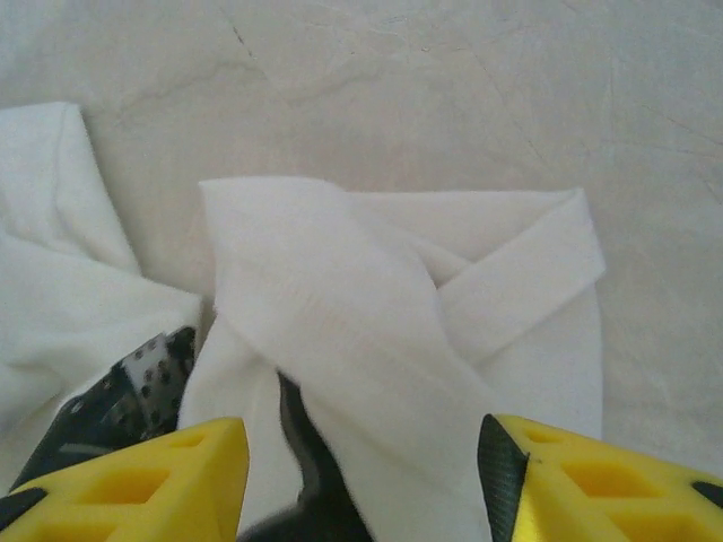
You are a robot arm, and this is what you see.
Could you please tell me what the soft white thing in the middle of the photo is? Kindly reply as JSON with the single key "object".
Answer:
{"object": "folded white cloth"}
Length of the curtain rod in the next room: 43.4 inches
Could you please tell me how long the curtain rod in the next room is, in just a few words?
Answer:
43.4 inches
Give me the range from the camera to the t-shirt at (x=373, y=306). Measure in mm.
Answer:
113
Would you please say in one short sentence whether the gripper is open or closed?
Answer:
The gripper is open.
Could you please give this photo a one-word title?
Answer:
Laundry
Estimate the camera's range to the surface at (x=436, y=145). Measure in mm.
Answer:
176
